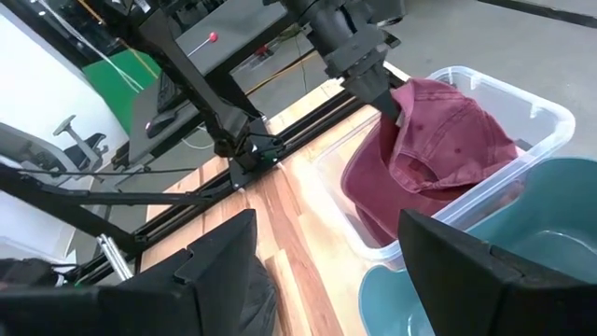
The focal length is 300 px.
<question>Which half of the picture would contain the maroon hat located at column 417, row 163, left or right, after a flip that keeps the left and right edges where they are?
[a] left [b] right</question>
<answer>b</answer>
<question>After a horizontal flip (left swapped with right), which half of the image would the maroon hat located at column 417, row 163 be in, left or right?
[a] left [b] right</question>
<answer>a</answer>
